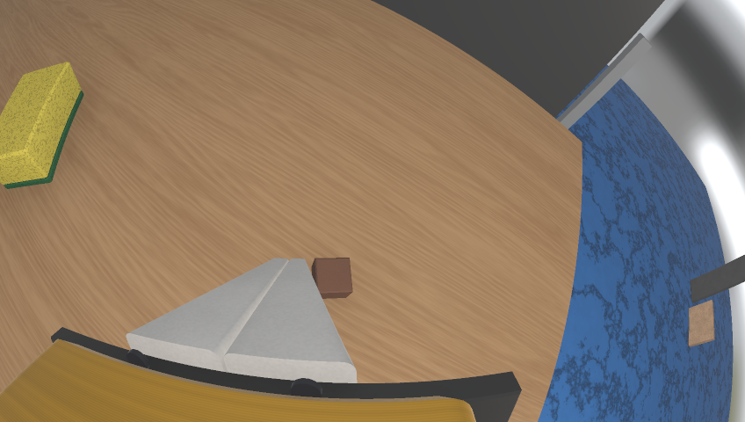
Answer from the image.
The block @ (x=332, y=277) lies ahead of the gripper tips, along the gripper axis, by 4.9 centimetres.
Ignoring sideways offset, the sponge @ (x=43, y=127) is ahead of the fingertips along the approach axis by 4.1 centimetres.
Weighing pixel (x=187, y=297) against pixel (x=83, y=73), the one closer to the hand is pixel (x=187, y=297).
Relative to the jaws and in their own frame, pixel (x=181, y=66) is 13.6 centimetres to the left, 11.0 centimetres up and 14.7 centimetres forward.
